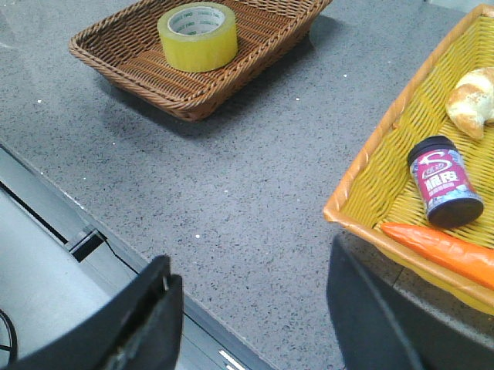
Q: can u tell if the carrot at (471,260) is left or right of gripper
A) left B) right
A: B
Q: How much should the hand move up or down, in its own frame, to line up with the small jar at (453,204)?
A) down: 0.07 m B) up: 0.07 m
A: A
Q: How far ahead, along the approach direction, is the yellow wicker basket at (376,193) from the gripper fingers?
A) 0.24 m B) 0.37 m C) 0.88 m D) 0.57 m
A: A
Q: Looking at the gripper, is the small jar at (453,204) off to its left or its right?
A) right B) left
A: A
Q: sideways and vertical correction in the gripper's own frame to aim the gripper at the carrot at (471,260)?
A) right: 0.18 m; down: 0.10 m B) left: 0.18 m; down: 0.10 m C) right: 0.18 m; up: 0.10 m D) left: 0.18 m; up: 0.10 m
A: A
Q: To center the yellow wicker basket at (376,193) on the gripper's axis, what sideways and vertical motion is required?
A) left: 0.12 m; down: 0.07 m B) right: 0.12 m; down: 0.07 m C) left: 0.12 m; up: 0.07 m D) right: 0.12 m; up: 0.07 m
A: B
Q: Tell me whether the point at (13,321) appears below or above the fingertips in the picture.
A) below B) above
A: A
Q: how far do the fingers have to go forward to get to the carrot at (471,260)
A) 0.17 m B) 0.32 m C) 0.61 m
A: A
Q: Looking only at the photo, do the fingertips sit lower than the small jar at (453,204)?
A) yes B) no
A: A
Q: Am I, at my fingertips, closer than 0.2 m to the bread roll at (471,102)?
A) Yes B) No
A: B
